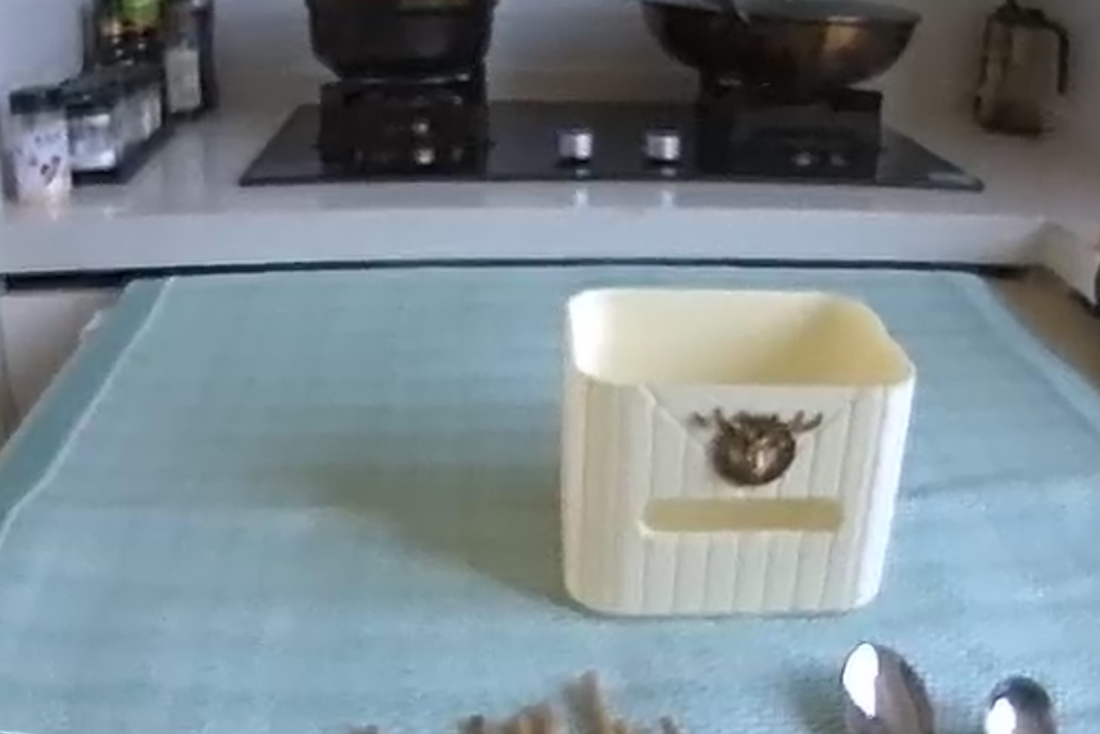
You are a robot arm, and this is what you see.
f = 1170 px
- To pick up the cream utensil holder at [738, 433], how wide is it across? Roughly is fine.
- Roughly 6 inches.
